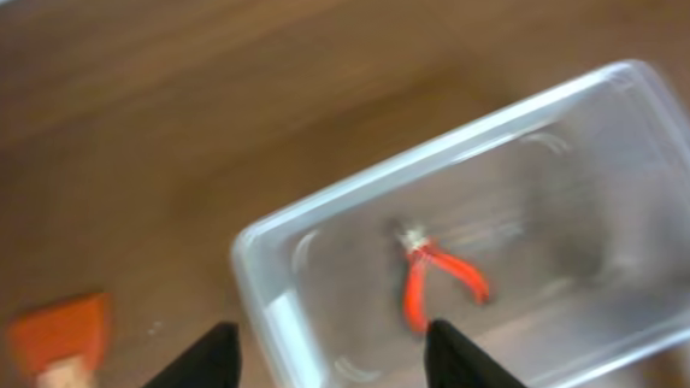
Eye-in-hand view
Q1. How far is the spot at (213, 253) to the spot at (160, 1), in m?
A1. approx 0.267 meters

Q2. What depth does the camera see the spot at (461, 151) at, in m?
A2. That's 0.375 meters.

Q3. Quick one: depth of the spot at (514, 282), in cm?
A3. Somewhere near 36.1 centimeters.

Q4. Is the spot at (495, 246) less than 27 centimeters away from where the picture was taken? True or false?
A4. False

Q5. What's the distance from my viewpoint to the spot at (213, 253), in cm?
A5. 37.7 centimeters or so.

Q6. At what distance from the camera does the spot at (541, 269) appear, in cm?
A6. Looks like 36.1 centimeters.

